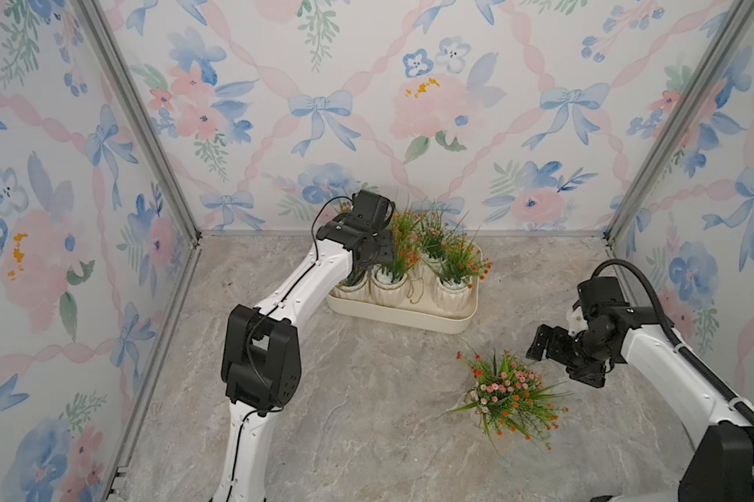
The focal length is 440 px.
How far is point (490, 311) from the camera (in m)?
1.08
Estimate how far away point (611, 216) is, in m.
1.23
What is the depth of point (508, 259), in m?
1.19
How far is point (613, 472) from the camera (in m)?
0.84
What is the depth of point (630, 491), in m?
0.82
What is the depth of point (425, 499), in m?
0.81
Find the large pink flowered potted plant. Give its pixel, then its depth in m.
(510, 397), 0.763 m
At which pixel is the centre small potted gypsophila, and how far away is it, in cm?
(432, 234), 103.6 cm
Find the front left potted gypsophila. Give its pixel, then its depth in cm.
(461, 258), 98.3 cm
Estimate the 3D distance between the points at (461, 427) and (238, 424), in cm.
47.6
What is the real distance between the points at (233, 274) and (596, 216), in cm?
101.3
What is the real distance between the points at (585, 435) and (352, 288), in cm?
57.9
